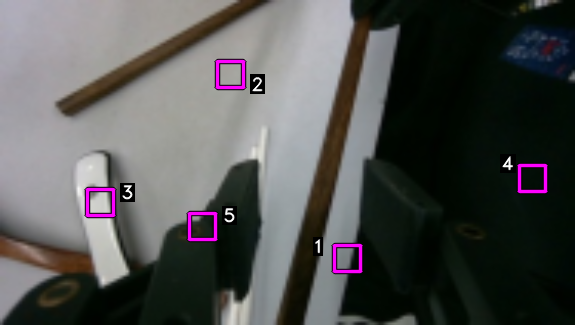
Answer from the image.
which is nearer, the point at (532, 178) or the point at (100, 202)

the point at (100, 202)

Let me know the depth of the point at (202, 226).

approx. 7 centimeters

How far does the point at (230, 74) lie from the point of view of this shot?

approx. 16 centimeters

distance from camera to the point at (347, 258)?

approx. 17 centimeters

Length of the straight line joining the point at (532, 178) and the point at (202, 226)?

approx. 22 centimeters

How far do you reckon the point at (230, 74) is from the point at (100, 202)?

approx. 9 centimeters

